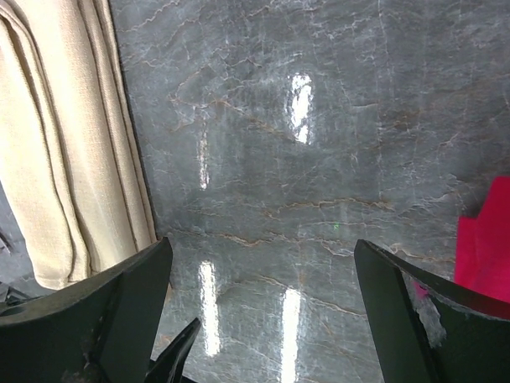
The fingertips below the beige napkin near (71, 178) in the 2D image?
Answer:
Yes.
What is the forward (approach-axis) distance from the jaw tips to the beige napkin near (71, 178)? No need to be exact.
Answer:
11 cm.
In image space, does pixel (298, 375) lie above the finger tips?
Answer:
No.
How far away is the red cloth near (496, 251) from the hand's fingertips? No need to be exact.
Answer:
10 cm.
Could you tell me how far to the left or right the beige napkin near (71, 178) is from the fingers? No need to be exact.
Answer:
16 cm to the left.
